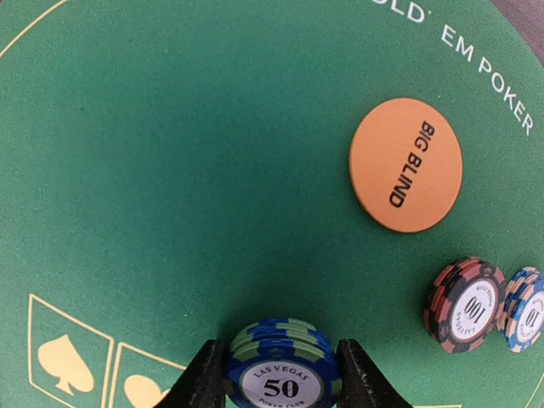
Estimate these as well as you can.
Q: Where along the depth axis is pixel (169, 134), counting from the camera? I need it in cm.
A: Approximately 8.9cm
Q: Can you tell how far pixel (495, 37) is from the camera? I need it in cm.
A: Approximately 10.2cm
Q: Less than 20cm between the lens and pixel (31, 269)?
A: Yes
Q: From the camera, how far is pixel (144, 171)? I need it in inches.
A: Approximately 3.5in
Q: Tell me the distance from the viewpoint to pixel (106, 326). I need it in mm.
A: Approximately 90mm
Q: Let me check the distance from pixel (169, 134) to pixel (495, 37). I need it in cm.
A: Approximately 16.1cm
